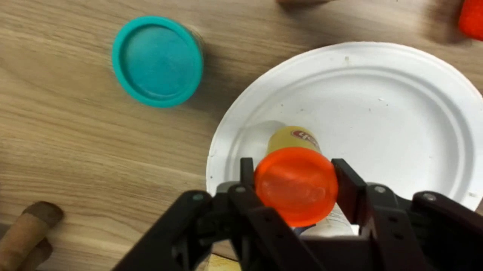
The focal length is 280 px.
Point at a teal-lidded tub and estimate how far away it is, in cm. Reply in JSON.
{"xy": [158, 62], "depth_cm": 15.9}
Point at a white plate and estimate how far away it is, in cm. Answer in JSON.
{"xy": [384, 124], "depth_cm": 21.7}
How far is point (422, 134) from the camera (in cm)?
21.8
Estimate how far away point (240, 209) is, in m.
0.107
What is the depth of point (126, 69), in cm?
16.0
